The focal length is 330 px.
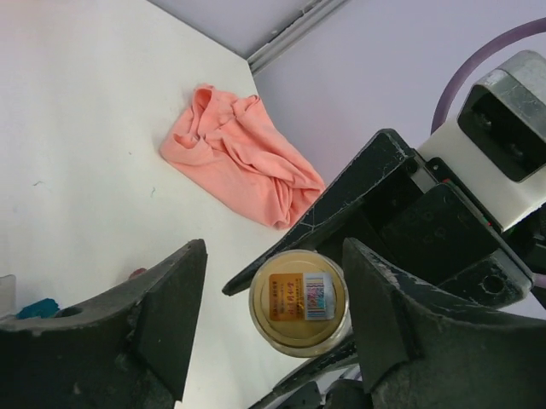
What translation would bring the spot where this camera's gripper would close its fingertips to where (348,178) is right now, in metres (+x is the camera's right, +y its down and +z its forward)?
(0.039, -0.033, 0.026)

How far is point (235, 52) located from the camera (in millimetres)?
861

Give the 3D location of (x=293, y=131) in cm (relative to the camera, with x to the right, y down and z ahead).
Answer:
(3.9, -17.9, 82.6)

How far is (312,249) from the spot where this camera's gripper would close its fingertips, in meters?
0.06

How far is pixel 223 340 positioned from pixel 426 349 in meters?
0.42

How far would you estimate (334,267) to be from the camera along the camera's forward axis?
0.14m

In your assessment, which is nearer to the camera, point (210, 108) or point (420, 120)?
point (210, 108)

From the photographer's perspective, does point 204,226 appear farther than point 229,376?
Yes

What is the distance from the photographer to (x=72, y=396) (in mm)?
57

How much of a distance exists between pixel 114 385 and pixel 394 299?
0.07 m

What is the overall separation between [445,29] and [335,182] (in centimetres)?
63.8

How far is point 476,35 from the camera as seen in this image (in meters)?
0.61

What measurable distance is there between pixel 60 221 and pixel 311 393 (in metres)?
0.43

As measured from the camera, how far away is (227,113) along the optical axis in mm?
614

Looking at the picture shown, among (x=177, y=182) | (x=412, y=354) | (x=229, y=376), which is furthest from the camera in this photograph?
(x=177, y=182)

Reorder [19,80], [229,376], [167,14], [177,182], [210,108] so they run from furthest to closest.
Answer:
[167,14], [210,108], [177,182], [229,376], [19,80]

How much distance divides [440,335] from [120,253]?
382 millimetres

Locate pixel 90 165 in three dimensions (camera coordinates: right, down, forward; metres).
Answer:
(-0.223, -0.045, 0.391)

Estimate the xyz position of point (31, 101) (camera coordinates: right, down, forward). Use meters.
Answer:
(-0.273, -0.113, 0.363)

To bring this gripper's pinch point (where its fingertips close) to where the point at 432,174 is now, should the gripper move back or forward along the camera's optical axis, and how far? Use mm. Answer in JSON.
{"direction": "forward", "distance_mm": 22}

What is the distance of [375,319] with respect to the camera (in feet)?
0.33

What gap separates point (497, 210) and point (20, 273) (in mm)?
369

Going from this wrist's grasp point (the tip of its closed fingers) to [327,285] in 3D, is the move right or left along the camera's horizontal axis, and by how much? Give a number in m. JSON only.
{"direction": "right", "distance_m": 0.022}

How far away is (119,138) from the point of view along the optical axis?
0.44m

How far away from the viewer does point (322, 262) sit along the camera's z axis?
5.26 inches

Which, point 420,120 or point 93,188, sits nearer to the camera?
point 93,188

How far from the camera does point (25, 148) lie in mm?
340
